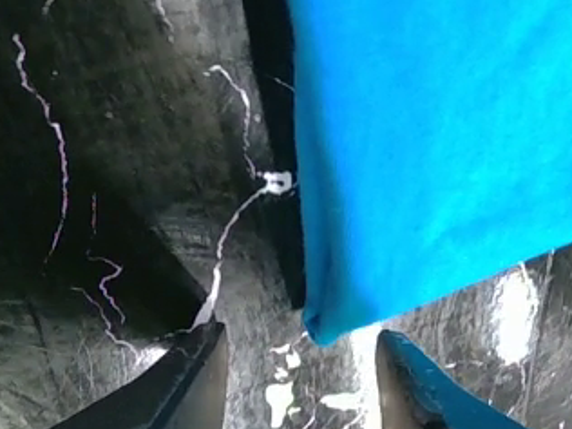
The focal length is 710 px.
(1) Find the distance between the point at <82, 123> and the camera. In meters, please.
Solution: 0.118 m
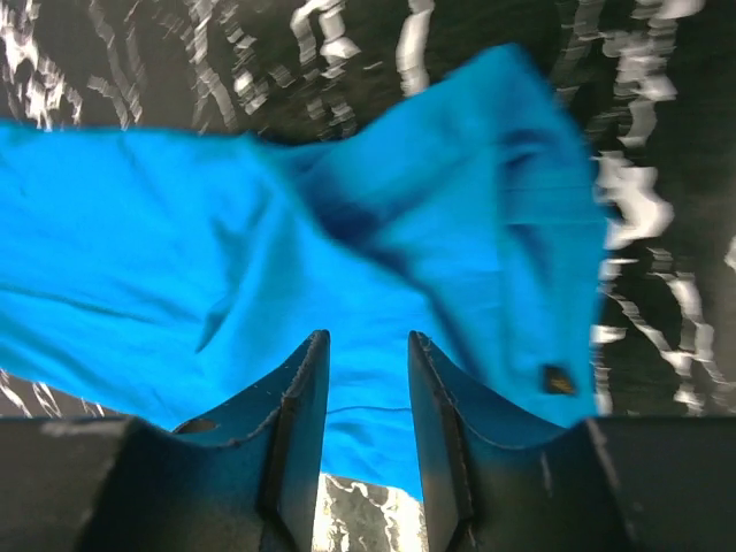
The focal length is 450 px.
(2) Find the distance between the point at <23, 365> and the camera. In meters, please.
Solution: 0.409 m
